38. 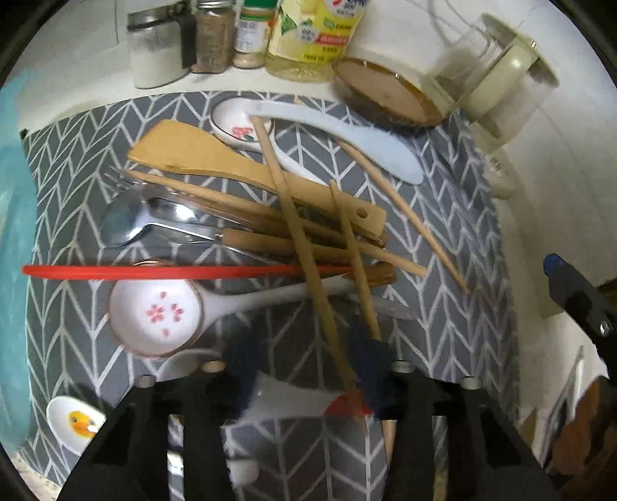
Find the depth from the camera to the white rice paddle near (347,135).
Around 17.7 centimetres.

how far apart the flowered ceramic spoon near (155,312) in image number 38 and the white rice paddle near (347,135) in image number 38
Around 18.9 centimetres.

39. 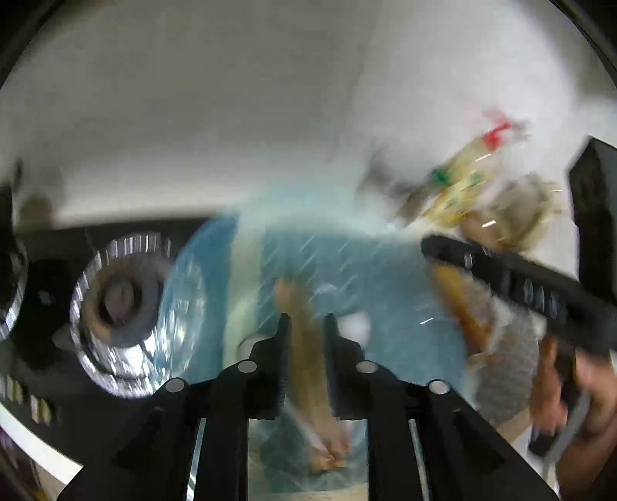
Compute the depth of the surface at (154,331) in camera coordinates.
Around 21.8 centimetres.

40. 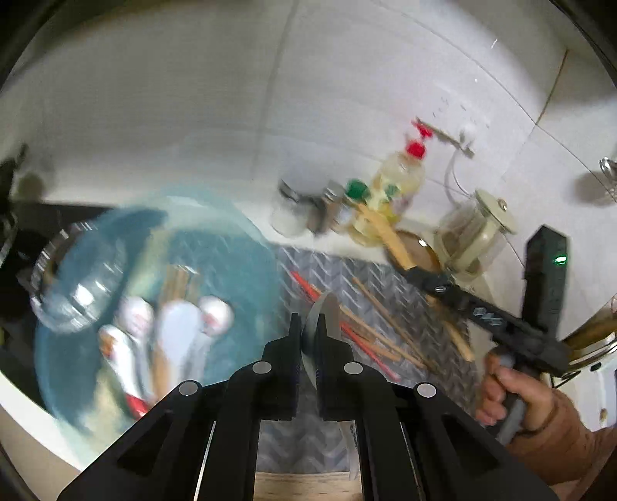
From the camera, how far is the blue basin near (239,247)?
Around 38.9 centimetres.

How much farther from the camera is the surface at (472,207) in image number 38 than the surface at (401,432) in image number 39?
16.3 centimetres.

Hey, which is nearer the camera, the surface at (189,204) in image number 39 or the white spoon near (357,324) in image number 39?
The white spoon near (357,324) in image number 39.

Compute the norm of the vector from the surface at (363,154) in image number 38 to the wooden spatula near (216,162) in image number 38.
Around 11.7 centimetres.

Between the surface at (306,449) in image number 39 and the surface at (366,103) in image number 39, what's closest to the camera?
The surface at (306,449) in image number 39.

